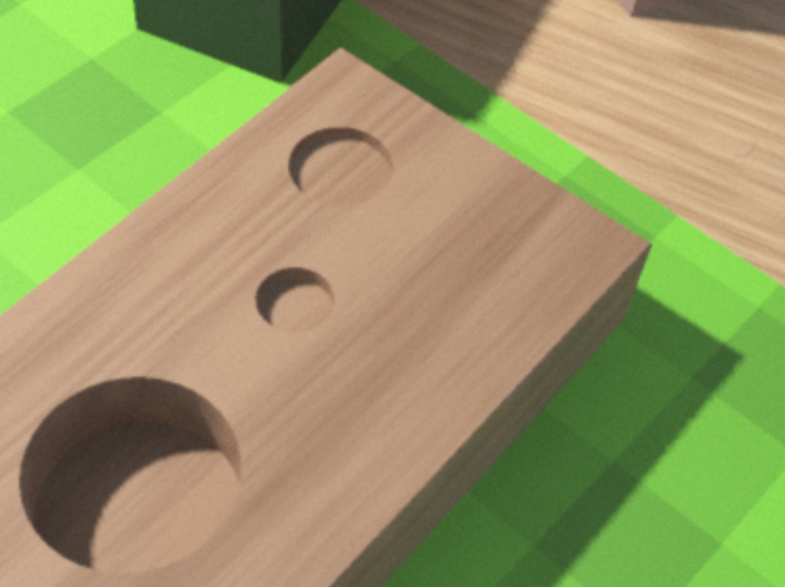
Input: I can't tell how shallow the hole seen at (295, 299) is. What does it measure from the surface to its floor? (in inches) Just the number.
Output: 0.2
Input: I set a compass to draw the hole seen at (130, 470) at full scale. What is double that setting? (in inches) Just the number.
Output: 1.7
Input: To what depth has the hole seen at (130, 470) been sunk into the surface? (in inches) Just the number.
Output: 0.7
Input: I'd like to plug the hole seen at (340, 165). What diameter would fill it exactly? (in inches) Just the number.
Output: 0.9
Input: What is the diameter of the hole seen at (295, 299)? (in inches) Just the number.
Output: 0.7
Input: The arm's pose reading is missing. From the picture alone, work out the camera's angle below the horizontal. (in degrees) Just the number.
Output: 54
